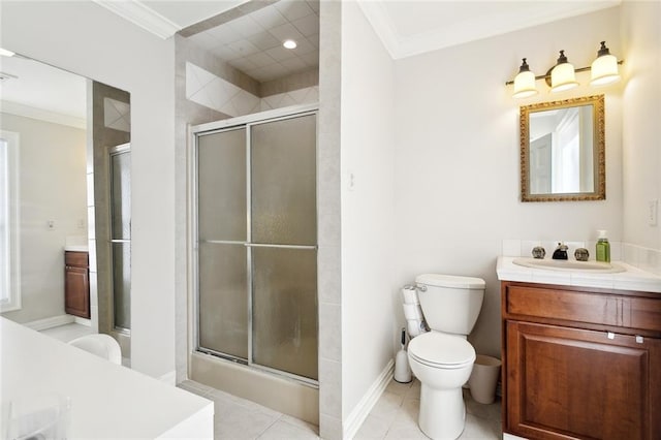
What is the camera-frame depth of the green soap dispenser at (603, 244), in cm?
194.4
